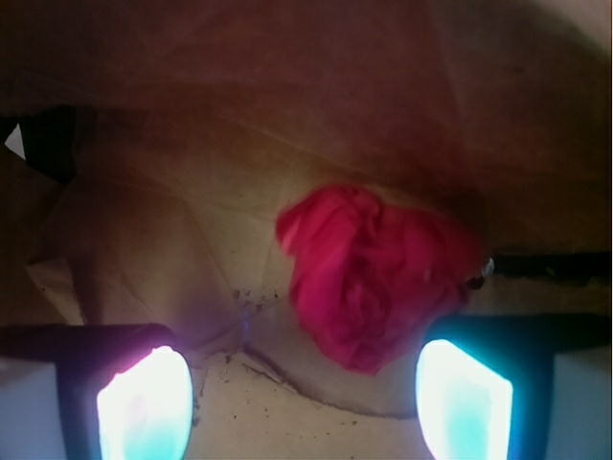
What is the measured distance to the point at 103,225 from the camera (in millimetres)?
121

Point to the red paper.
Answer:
(374,279)

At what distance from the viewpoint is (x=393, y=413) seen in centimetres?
11.6

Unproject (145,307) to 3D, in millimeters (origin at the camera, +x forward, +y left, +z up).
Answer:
(118, 55, -28)

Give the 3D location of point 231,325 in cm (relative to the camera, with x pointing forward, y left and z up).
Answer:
(12.1, 2.3, -3.5)

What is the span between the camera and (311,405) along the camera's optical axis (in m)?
0.12

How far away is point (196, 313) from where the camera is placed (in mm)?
120

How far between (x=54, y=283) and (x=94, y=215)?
0.03 meters

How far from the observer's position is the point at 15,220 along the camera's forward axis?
11.3cm

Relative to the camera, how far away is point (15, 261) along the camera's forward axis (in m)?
0.11

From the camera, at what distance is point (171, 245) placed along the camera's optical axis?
0.407 ft

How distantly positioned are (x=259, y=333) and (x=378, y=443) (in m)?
0.06

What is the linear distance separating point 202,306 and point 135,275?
28 millimetres

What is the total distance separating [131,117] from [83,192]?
36 mm

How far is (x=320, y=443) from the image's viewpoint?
0.11 m
